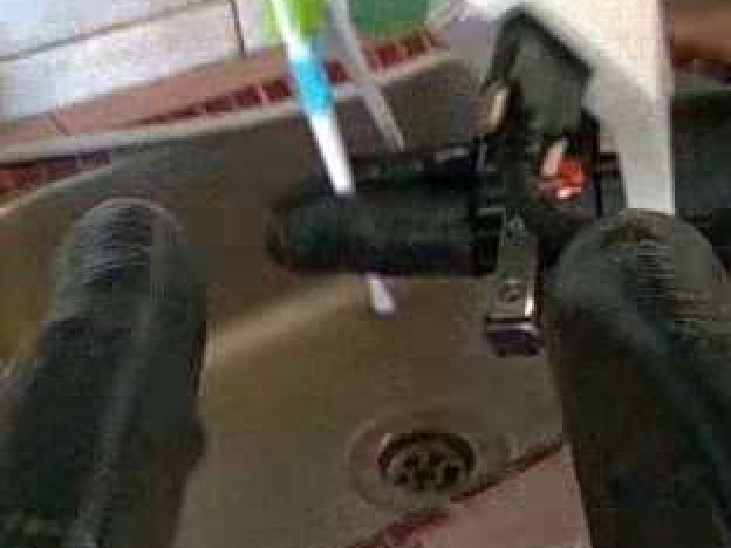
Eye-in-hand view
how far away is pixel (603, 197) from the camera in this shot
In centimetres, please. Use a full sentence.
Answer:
The estimated depth of pixel (603, 197) from the camera is 22.4 cm.
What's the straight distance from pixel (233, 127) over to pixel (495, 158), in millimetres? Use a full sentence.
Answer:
The real-world distance between pixel (233, 127) and pixel (495, 158) is approximately 322 mm.
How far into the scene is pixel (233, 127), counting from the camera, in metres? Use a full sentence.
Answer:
Measured from the camera, pixel (233, 127) is 0.512 m away.
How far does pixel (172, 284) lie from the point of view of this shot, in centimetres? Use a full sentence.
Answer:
Looking through the camera, pixel (172, 284) is about 9.0 cm away.
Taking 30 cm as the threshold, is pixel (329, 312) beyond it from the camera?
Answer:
yep
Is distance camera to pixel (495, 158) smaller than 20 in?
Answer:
yep
